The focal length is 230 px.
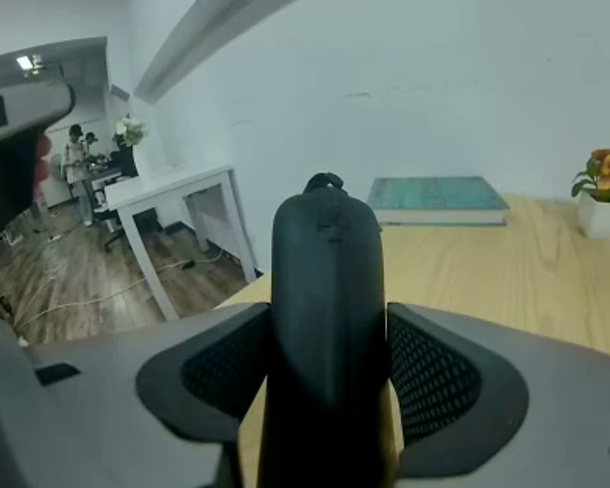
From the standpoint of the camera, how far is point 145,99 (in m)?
1.831

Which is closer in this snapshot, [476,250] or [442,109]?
[476,250]

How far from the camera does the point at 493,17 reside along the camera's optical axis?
23.9 cm

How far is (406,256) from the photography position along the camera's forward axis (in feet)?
1.081

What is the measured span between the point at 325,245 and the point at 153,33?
5.812 feet

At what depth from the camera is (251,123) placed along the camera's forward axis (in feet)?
3.014

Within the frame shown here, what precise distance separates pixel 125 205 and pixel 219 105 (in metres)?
0.655

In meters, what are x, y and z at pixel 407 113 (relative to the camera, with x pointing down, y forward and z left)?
(-0.313, 0.479, -0.251)

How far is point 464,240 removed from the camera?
1.069ft

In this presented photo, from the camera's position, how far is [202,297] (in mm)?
1565

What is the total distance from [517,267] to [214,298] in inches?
62.28

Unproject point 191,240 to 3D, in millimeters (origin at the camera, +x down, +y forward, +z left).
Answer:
(-1, 2287, 1133)

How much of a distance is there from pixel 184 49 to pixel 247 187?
95.2 cm

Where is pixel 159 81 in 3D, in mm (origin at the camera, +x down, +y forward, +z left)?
(-1299, 1551, 1289)

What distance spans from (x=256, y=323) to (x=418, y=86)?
1.911 ft

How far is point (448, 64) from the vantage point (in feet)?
1.171

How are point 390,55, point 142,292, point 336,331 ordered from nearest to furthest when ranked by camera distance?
point 336,331 → point 390,55 → point 142,292

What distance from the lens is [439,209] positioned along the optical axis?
14.18 inches

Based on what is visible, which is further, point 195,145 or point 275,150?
point 195,145

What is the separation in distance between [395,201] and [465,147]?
0.786 feet

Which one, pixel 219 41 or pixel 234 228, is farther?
pixel 234 228

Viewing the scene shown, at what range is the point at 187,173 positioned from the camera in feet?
3.746

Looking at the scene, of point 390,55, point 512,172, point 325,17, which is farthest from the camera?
point 325,17
